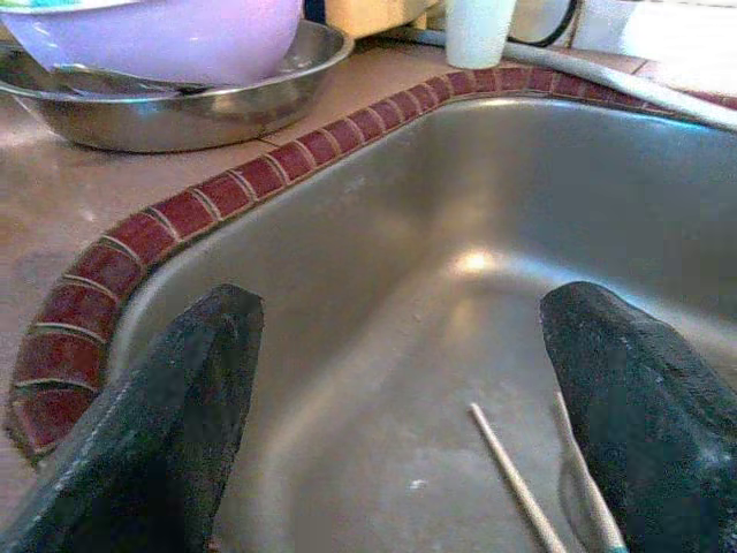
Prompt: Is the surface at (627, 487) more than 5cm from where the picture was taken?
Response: yes

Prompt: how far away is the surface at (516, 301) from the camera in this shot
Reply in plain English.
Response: The camera is 31.9cm from the surface at (516, 301).

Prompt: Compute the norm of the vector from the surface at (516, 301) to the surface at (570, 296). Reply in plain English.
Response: Roughly 23.5cm in a straight line.

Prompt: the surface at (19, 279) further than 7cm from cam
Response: yes

